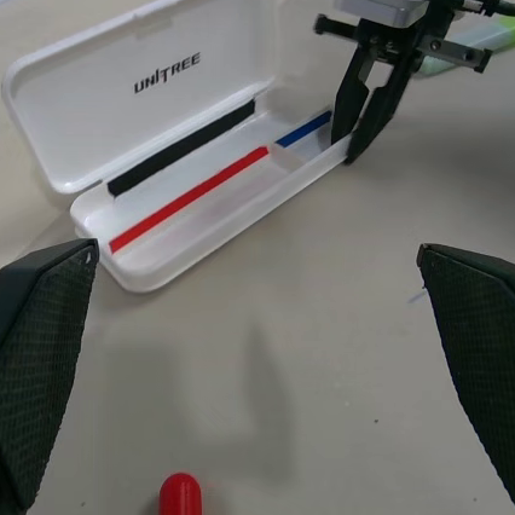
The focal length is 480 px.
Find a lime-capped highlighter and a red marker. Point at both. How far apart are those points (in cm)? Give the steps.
Lime-capped highlighter: pixel (496, 35), depth ≈ 36.8 cm
Red marker: pixel (178, 495), depth ≈ 17.1 cm
Gap in the image plane ≈ 33.7 cm
Depth gap = 36.8 − 17.1 = 19.7 cm
Total distance = √(gap in the image plane² + depth gap²) = √(33.7² + 19.7²) = 39.0 cm
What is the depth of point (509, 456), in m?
0.071
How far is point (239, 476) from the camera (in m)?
0.187
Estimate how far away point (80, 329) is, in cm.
9.3
